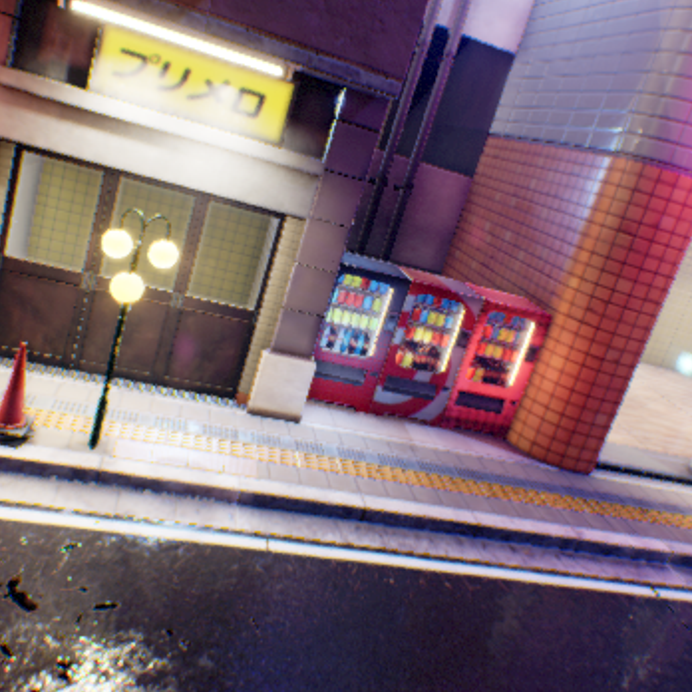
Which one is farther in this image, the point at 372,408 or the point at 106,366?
the point at 372,408

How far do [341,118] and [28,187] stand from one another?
485 centimetres

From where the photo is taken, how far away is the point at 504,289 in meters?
10.8

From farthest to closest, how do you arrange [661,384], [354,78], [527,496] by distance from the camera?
[661,384], [527,496], [354,78]

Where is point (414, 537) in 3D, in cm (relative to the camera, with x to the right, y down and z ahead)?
(75, 205, 717)

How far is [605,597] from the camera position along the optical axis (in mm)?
7237

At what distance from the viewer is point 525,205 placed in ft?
34.8

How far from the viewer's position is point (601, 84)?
9.14 metres

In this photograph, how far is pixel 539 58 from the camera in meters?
11.1

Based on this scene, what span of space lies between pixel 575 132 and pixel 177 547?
8077 millimetres

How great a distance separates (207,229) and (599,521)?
23.6 ft

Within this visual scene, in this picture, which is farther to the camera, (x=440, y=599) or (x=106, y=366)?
(x=106, y=366)

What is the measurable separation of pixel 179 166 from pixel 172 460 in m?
3.19

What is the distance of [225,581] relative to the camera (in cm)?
572

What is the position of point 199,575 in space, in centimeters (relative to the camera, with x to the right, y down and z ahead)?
(-125, 194, 570)

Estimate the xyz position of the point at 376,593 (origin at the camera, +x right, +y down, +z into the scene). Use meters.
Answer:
(0.29, 2.26, 6.17)

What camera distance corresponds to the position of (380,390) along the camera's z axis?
30.2 ft

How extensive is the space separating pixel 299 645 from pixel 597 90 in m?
8.43

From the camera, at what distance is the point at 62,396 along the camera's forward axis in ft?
24.0

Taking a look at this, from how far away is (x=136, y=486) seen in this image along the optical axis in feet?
21.2

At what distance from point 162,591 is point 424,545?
288cm

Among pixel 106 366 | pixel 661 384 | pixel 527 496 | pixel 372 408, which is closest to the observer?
pixel 106 366

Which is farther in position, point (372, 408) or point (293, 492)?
point (372, 408)
